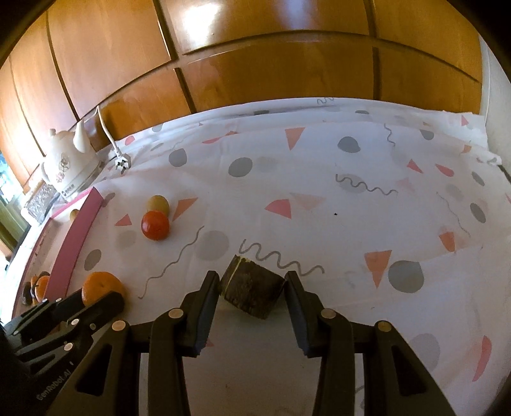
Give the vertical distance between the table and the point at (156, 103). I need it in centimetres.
7.8 cm
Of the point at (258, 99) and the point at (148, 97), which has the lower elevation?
The point at (258, 99)
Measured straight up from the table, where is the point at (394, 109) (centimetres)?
2.3 cm
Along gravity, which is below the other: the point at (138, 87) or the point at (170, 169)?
The point at (170, 169)
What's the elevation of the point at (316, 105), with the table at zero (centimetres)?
1.8 cm
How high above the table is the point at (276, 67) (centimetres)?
9.3 cm
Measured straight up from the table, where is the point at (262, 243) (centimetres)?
0.0 cm
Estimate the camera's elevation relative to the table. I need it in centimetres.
12.3 cm
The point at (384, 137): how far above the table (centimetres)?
1.7 cm
